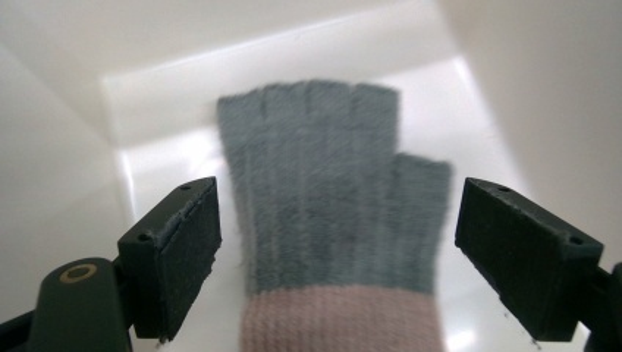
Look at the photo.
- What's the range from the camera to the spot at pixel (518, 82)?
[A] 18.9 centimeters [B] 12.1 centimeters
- A
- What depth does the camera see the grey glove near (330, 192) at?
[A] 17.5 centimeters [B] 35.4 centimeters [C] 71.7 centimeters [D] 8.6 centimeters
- A
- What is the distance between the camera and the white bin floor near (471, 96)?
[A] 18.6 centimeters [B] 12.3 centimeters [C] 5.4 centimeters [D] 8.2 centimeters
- A
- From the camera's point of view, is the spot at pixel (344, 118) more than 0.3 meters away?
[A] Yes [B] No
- B
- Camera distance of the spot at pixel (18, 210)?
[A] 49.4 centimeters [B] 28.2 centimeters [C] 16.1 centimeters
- C
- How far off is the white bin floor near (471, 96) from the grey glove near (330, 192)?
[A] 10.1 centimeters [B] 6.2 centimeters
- A
